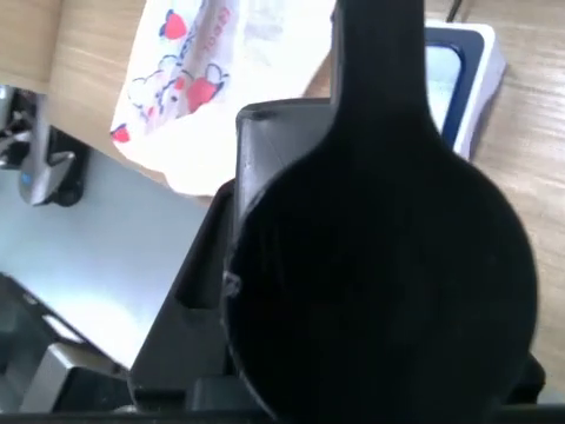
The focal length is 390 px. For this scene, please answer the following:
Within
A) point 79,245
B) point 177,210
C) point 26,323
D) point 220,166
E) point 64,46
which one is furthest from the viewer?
point 79,245

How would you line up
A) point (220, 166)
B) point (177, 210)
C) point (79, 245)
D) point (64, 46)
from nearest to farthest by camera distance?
point (220, 166) → point (64, 46) → point (177, 210) → point (79, 245)

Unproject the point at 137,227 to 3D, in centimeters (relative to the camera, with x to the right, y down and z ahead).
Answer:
(-61.7, 6.5, 160.4)

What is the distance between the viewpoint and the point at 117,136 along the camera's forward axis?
0.39 meters

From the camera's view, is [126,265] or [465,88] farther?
[126,265]

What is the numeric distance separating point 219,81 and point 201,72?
30 millimetres

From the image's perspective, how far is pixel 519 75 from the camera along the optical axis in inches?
10.86

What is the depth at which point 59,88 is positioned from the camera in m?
0.62

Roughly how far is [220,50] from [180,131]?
104 mm

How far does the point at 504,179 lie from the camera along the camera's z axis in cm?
28.1

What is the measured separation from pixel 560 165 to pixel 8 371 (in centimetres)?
57.5

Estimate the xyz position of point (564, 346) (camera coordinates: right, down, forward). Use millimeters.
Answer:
(190, 91, 263)

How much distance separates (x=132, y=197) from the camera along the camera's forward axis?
5.321ft

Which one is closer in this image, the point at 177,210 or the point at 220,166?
the point at 220,166

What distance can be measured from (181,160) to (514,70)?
0.886 feet

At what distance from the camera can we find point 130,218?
1627mm

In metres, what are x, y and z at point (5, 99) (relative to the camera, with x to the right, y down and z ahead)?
(-1.455, -0.591, 1.944)

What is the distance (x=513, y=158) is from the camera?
278 mm

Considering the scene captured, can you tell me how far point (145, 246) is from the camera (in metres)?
1.58

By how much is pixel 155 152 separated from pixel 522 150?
30.7 centimetres

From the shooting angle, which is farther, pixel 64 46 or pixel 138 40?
pixel 64 46

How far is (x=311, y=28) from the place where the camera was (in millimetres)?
328

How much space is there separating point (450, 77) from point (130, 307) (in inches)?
64.99
